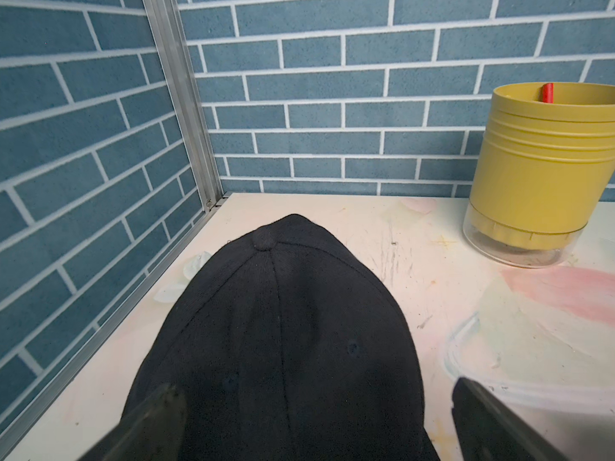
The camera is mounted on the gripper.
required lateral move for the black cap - left
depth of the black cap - 141 mm
